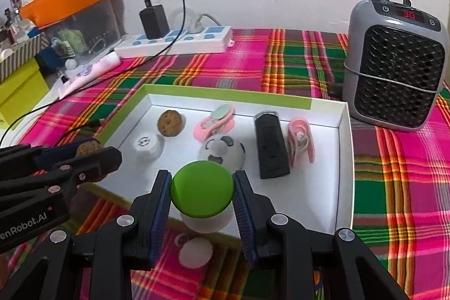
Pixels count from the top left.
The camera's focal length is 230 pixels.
Any idea how far the green-capped jar at pixel (203, 197) is from the panda ball at pixel (223, 151)? Tell me briefly.

Best guess: 0.091 m.

Hey, which is nearer the camera, the panda ball or the green-capped jar? Answer in a sentence.

It's the green-capped jar.

How much jaw opening does the black case require? Tell me briefly.

About 0.026 m.

